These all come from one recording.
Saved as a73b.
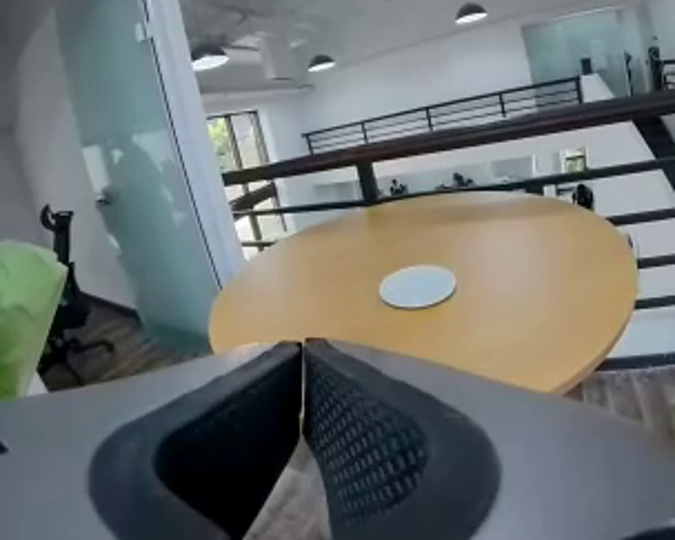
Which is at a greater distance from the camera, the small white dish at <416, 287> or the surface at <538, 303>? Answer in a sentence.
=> The small white dish at <416, 287> is the farther one.
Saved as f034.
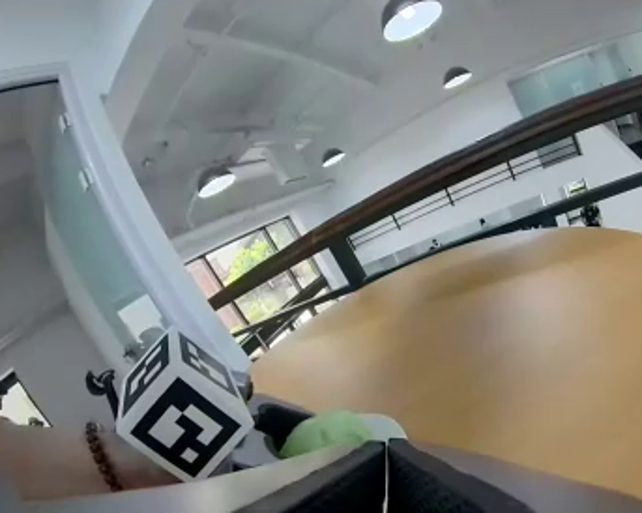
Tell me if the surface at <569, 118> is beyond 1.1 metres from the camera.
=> no
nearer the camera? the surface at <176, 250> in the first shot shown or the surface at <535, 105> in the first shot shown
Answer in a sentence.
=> The nearer one is the surface at <176, 250> in the first shot shown.
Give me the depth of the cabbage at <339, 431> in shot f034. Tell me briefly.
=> Around 0.23 metres.
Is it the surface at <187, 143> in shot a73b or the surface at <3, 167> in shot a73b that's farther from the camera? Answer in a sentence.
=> The surface at <3, 167> in shot a73b is the farther one.
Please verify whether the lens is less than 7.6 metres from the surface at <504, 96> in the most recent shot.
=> yes
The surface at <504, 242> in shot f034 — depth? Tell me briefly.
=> 0.57 metres or so.
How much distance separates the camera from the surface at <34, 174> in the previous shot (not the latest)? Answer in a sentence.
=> The surface at <34, 174> in the previous shot (not the latest) sits about 2.43 metres away.
